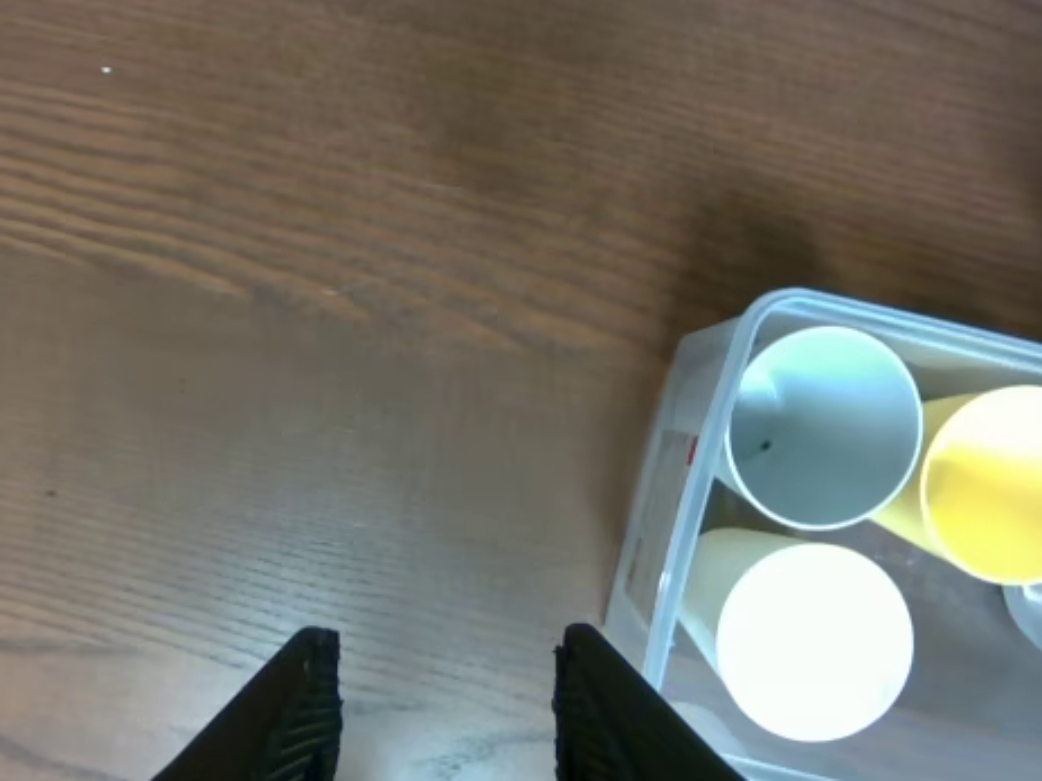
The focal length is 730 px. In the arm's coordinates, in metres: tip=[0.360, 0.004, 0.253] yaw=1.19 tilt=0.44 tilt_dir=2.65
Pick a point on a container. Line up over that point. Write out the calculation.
Container: pixel (968, 743)
Spot straight below the gripper: (400, 463)
Error right in the image ≈ 0.296 m
Error up in the image ≈ -0.145 m
Image right, in the arm's axes = (cos(yaw), sin(yaw)) = (cos(1.19), sin(1.19)) = (0.372, 0.928)
Image up, in the arm's axes = (-sin(yaw), cos(yaw)) = (-0.928, 0.372)
Move = error right · image right + error up · image up = 0.296 · (0.372, 0.928) + (-0.145) · (-0.928, 0.372) = (0.245, 0.221) m
Target = tip + move = (0.360, 0.004) + (0.245, 0.221) = (0.605, 0.225) m
Distance to move = √(0.245² + 0.221²) = 0.330 m
Lined up to begin with (within 0.02 m)? 0.330 ≥ 0.02, so no
